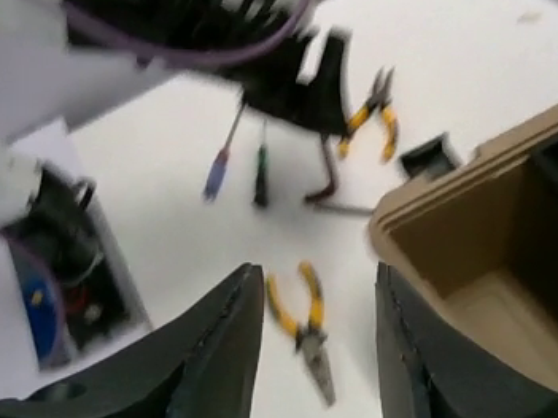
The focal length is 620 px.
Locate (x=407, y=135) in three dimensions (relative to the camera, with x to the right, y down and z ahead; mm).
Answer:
(164, -93, 782)

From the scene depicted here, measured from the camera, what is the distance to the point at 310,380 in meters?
0.622

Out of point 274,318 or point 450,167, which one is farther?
point 274,318

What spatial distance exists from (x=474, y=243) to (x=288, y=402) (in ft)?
0.783

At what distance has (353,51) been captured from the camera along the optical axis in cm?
91.1

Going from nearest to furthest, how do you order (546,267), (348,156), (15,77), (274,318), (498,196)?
(498,196)
(546,267)
(274,318)
(348,156)
(15,77)

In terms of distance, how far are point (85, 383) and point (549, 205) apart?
0.535m

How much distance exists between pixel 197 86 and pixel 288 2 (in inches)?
18.51

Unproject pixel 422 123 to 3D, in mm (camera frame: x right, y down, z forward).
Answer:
(184, -111, 788)

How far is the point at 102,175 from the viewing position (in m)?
0.891

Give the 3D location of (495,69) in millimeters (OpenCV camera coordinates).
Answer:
(290, -188, 810)

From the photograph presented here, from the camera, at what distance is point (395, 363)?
102 mm

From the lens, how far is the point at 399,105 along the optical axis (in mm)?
817

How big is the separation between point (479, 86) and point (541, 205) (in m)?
0.299

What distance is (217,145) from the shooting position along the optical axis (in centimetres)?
86.6

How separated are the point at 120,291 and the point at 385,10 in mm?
569

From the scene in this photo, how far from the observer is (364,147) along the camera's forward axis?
789 mm

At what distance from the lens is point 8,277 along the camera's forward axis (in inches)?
32.26

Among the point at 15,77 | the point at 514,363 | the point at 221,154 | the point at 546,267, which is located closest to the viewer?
the point at 514,363

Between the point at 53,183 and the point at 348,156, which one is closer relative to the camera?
the point at 53,183

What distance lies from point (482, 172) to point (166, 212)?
1.442 feet

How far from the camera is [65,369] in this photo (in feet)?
2.326

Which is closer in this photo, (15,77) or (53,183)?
(53,183)
